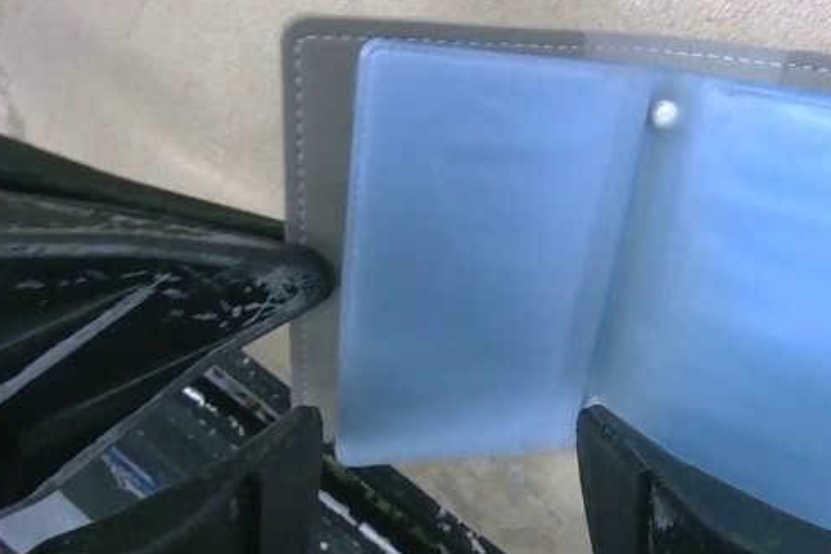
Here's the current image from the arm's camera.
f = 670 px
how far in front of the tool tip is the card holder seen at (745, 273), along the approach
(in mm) Around 12 millimetres
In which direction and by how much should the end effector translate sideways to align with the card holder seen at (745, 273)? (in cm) Right by 5.9 centimetres
